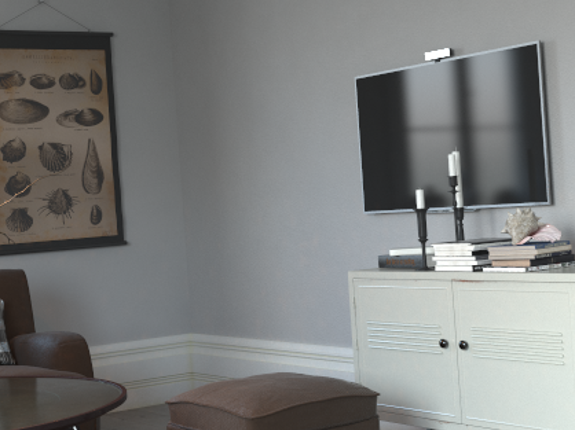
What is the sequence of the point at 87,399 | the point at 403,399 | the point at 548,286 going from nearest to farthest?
1. the point at 87,399
2. the point at 548,286
3. the point at 403,399

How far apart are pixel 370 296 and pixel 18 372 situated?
143 cm

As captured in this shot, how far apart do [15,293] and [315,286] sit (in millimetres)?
1404

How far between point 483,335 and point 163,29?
10.4 ft

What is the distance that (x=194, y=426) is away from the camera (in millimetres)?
4052

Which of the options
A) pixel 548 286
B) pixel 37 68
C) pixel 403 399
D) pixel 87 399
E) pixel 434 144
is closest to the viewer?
pixel 87 399

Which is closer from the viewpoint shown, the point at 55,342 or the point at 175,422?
the point at 175,422

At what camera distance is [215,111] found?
640cm

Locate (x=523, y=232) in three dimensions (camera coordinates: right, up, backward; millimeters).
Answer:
(798, -61, -4197)

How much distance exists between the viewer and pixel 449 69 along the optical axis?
4944 mm

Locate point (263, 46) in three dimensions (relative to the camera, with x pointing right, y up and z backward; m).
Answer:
(-0.12, 0.83, -6.02)

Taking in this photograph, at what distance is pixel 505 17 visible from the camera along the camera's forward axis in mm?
4735

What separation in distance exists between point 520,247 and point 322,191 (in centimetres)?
170

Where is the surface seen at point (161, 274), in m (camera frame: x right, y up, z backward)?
(-0.69, -0.32, -6.63)

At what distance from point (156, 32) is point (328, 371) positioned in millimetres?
2180

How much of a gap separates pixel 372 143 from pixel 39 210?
1.86m

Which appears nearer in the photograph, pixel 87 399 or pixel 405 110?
pixel 87 399

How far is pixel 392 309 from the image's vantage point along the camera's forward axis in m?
4.57

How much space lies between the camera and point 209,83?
643 cm

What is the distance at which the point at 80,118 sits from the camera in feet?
20.7

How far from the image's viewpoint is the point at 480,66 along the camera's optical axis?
480 cm

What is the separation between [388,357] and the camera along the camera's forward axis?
15.1 ft

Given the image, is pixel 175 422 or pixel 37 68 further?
pixel 37 68
